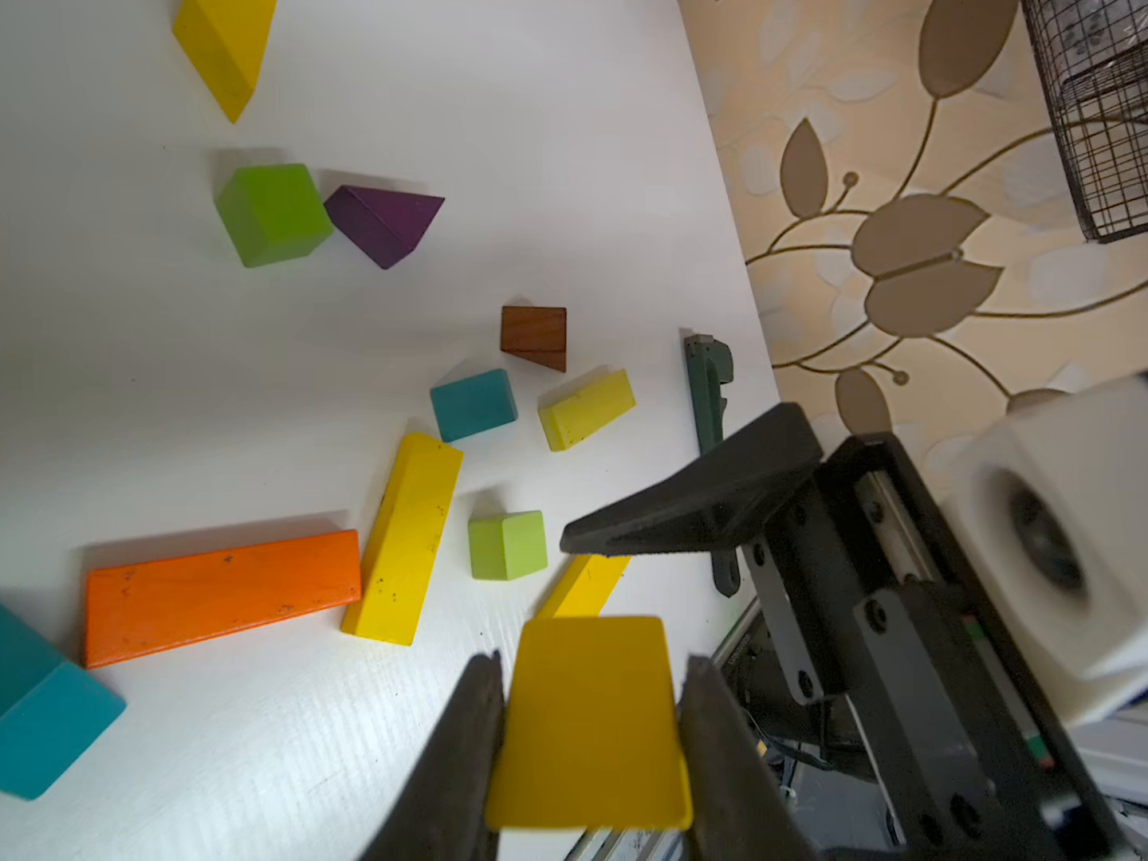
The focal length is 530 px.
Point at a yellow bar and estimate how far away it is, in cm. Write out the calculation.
Pixel: (421, 488)
Opposite edges: (372, 529), (437, 550)
Size in the image = √((437 − 372)² + (550 − 529)²) = 68 px
Real size ≈ 3.2 cm
Distance = focal length × real size ÷ size in the image = 530 × 3.2 ÷ 68 = 24.9 cm
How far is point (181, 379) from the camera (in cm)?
21.0
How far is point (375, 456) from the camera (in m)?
0.264
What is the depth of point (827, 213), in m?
0.668
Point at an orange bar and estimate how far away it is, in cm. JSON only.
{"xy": [166, 604], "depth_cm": 18.3}
